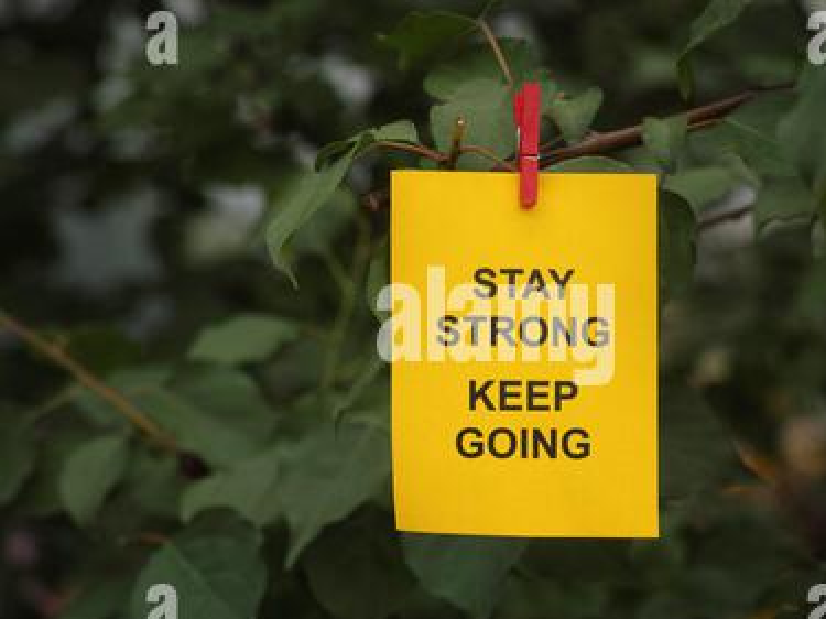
1. I need to know which of pixel <203, 393> and pixel <474, 278> is farther from the camera.
Options: pixel <203, 393> | pixel <474, 278>
pixel <203, 393>
2. If you stretched a string from the twig @ <587, 146> straight to pixel <432, 377>, how long would it be?
Options: 8.8cm | 33.0cm | 13.7cm | 21.3cm
8.8cm
3. Distance of the twig @ <587, 146> from the lens?
Options: 66.1cm | 28.4cm | 43.3cm
66.1cm
